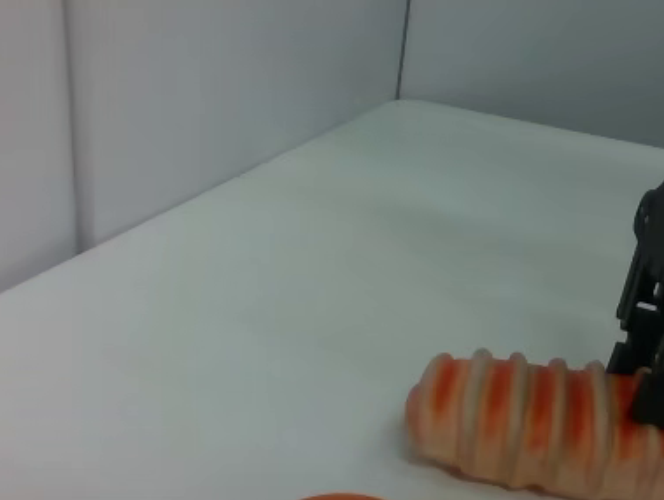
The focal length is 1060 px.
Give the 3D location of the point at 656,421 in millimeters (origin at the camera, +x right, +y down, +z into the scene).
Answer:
(116, 61, 379)

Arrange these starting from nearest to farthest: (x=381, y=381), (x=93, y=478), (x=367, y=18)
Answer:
(x=93, y=478) → (x=381, y=381) → (x=367, y=18)

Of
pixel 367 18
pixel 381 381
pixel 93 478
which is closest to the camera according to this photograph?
pixel 93 478

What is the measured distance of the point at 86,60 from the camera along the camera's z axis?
1.754ft

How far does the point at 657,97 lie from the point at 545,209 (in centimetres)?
21.2

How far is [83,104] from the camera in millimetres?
540

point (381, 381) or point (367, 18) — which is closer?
point (381, 381)

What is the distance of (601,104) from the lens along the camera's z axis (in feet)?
2.785

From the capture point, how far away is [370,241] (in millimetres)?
611

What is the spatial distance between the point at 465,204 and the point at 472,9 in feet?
0.816

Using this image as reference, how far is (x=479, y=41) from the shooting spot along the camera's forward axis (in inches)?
34.27

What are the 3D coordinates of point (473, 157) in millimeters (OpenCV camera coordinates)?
(101, -66, 765)

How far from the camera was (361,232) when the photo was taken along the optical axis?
2.037 ft

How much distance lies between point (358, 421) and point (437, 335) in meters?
0.090

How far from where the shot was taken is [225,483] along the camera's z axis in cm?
38.9

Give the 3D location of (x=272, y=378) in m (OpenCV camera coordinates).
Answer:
(-0.026, 0.056, 0.461)

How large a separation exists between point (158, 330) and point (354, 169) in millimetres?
268

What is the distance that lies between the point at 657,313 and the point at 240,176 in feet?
1.154

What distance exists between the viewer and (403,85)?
0.906 metres

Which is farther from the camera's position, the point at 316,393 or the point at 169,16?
the point at 169,16

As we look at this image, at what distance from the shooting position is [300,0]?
0.712 meters

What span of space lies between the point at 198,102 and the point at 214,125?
0.023 meters
